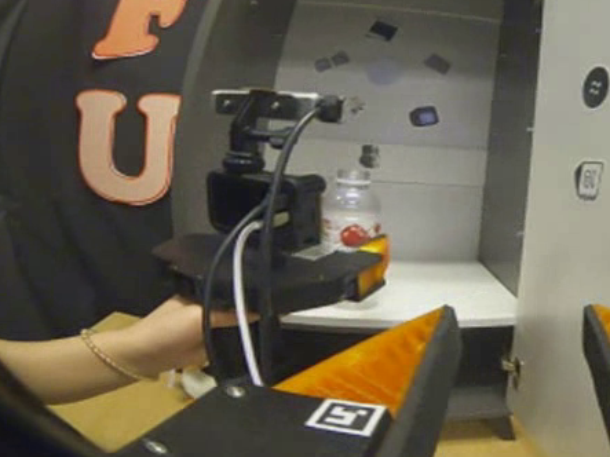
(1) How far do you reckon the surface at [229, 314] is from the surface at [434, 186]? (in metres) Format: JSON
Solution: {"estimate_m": 0.632}
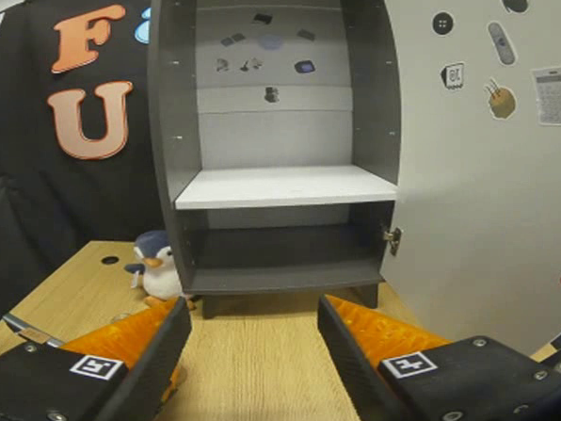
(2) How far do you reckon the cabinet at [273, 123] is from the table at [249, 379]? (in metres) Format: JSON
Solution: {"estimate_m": 0.697}
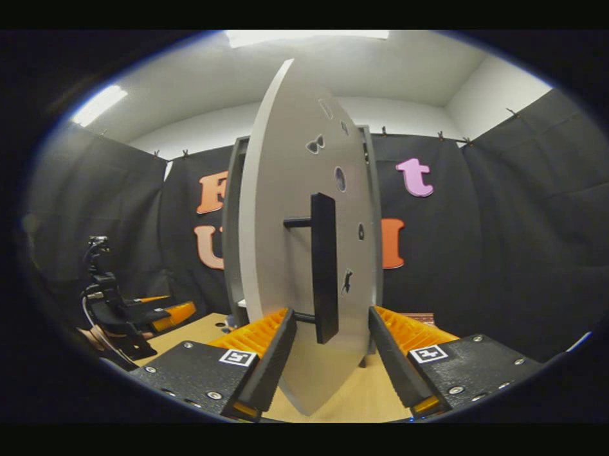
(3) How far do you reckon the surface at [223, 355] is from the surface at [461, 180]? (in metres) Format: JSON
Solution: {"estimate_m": 1.198}
